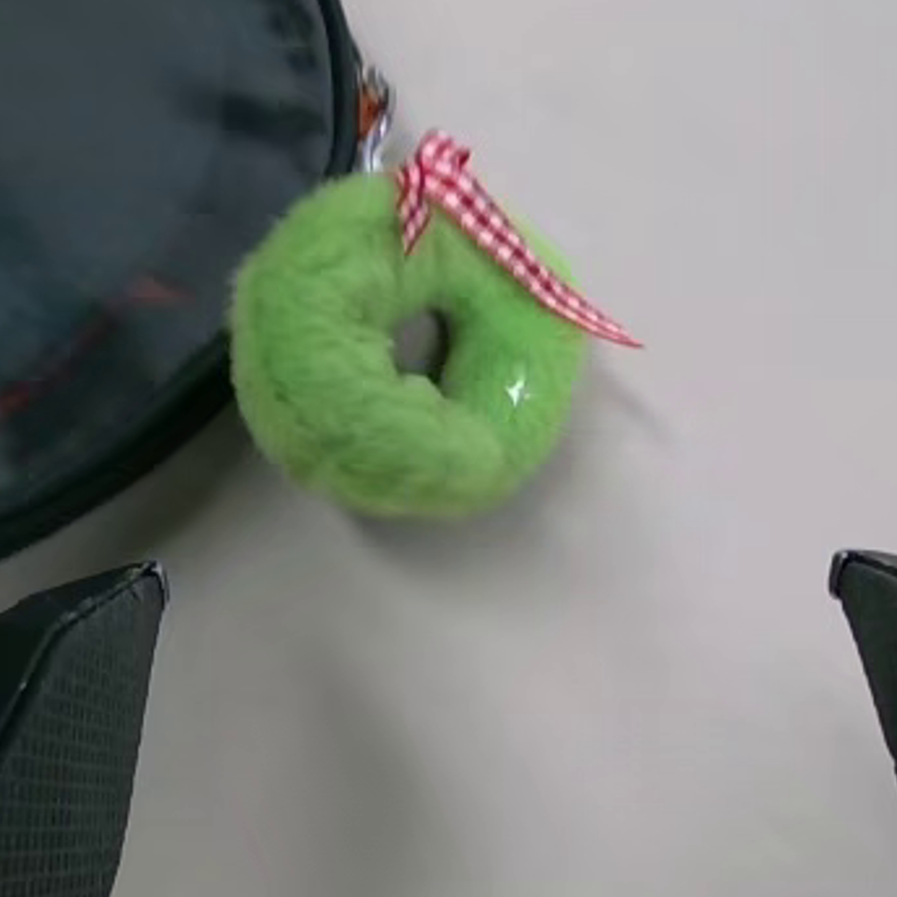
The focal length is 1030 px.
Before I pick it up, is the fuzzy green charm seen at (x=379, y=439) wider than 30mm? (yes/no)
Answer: yes
